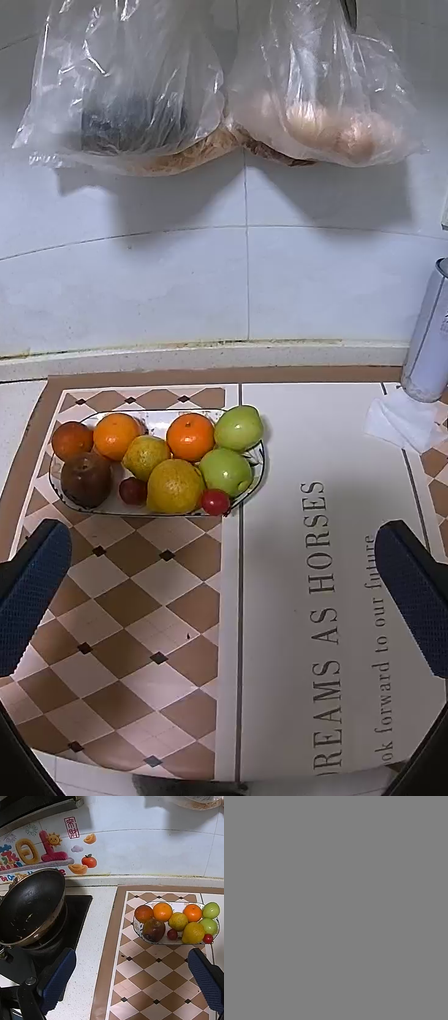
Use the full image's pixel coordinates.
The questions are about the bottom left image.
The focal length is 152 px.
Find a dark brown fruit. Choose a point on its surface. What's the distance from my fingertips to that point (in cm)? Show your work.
Where the fingertips would meet: pixel (130, 946), depth ≈ 13.1 cm
Dark brown fruit: pixel (154, 930), depth ≈ 40.1 cm
Ahead = object depth - fingertip depth = 40.1 - 13.1 = 27.0 cm
Right of the fingertips ≈ 6.1 cm
Down from the fingertips ≈ 2.9 cm
Total distance = √(ahead² + right² + down²) = √(27.0² + 6.1² + 2.9²) = 27.8 cm
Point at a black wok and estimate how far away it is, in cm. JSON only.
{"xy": [28, 908], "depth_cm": 48.4}
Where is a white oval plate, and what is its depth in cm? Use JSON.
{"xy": [138, 930], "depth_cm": 44.8}
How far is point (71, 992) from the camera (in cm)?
35.5
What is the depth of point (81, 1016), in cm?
31.1
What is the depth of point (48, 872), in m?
0.48
